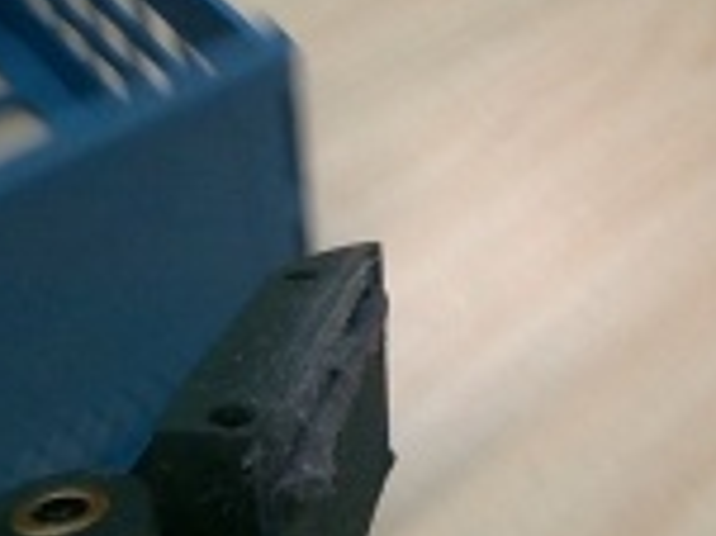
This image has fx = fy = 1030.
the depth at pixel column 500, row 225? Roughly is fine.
That's 0.28 metres.

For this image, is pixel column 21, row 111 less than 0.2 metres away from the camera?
Nope.

